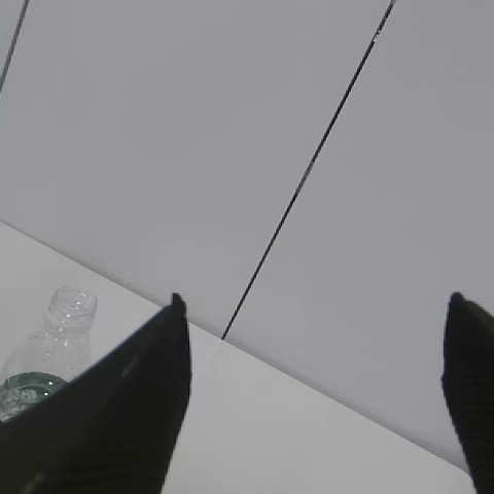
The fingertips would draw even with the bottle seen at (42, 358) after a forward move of 19.3 centimeters.
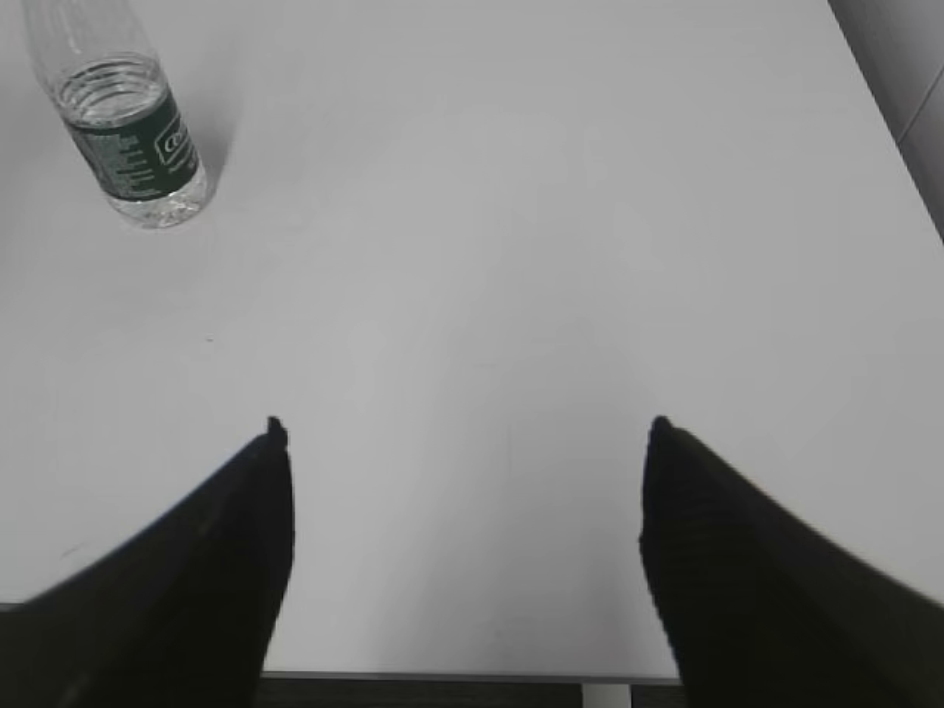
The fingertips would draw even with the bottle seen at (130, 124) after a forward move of 29.9 centimeters.
